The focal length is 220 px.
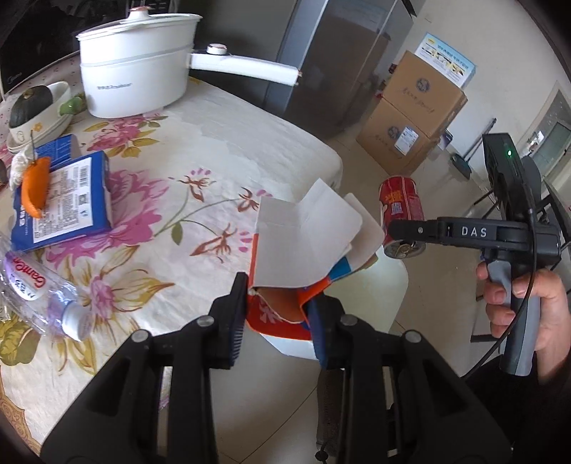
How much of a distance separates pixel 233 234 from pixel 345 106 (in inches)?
32.74

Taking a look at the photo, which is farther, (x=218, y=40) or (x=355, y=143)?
(x=355, y=143)

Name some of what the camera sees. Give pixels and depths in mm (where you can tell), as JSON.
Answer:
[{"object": "orange peel", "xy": [36, 189]}, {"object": "blue pack", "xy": [68, 203]}, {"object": "opened carton", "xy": [303, 250]}, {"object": "table", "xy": [221, 143], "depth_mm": 307}, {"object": "white pot", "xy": [136, 71], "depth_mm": 218}, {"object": "plastic bottle", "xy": [43, 296]}]

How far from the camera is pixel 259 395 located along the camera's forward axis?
37.9 centimetres

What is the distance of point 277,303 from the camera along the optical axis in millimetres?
101

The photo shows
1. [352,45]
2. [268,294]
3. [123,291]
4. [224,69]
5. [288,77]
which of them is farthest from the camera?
[352,45]

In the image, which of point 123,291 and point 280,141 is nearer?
point 123,291

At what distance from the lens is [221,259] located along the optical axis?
21.0 centimetres

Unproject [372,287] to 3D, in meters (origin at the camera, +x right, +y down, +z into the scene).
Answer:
(0.173, 0.112, 0.356)

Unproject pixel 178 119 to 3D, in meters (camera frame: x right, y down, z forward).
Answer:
(-0.167, -0.181, 0.318)

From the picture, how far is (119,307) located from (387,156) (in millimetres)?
1159

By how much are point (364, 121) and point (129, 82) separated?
1287 millimetres

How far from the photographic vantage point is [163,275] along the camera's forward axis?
184 mm

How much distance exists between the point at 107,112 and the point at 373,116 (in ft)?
3.579

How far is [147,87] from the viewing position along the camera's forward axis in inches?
10.04

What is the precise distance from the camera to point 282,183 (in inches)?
11.44

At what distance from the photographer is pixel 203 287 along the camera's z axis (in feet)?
0.622

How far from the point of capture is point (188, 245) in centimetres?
20.8
